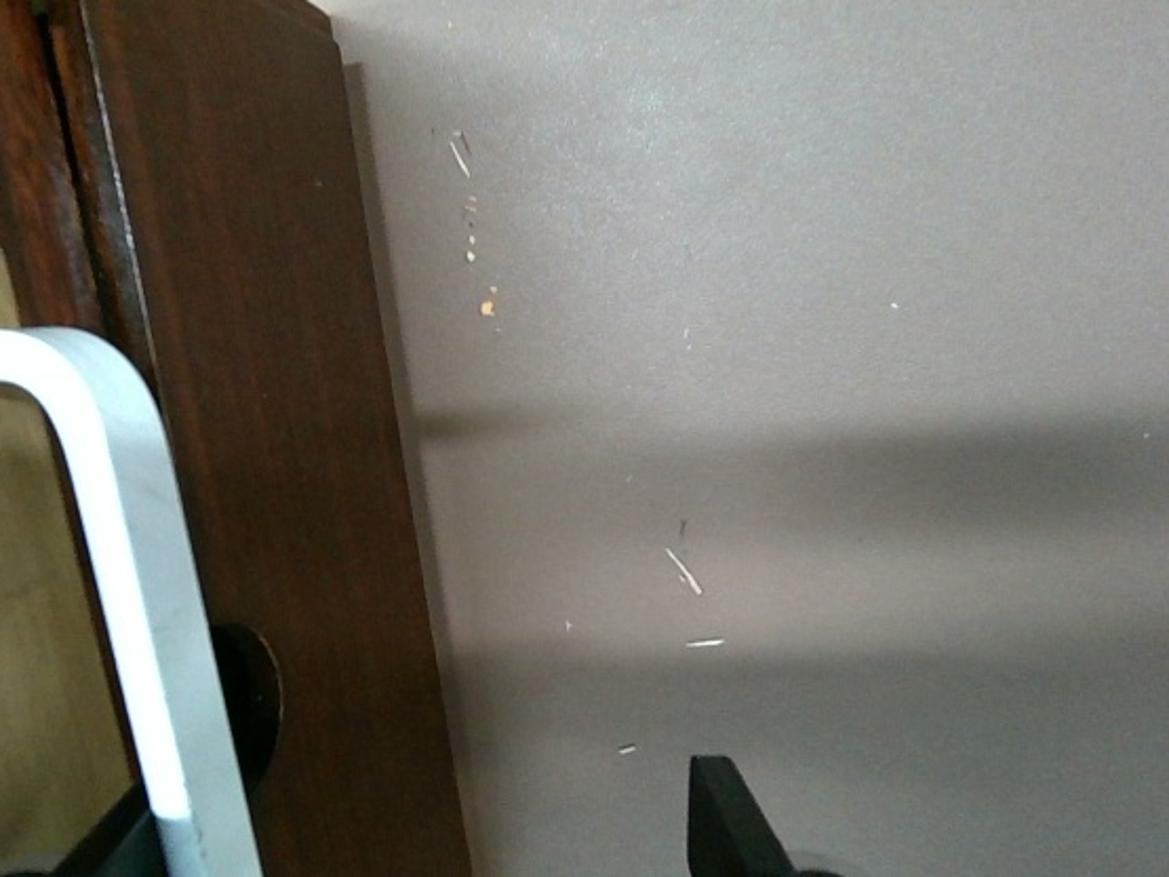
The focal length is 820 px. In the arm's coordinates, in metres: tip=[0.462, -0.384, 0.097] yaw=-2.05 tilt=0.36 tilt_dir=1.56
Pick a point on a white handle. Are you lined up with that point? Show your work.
White handle: pixel (95, 397)
Spot straight below the gripper: (573, 582)
Offset right in the image: about -0.033 m
Offset up in the image: about 0.083 m
Image right, in the arm's axes = (cos(yaw), sin(yaw)) = (cos(-2.05), sin(-2.05)) = (-0.461, -0.887)
Image up, in the arm's axes = (-sin(yaw), cos(yaw)) = (0.887, -0.461)
Move = offset right * image right + offset up * image up = -0.033 * (-0.461, -0.887) + 0.083 * (0.887, -0.461) = (0.089, -0.009) m
Target = tip + move = (0.462, -0.384) + (0.089, -0.009) = (0.551, -0.393) m
Distance to move = sqrt(0.089^2 + (-0.009)^2) = 0.089 m
Lined up (within 0.02 m)? 0.089 >= 0.02, so no
